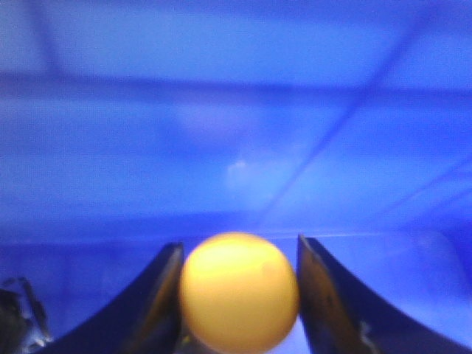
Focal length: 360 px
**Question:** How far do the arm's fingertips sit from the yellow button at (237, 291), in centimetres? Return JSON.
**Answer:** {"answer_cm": 1.3}

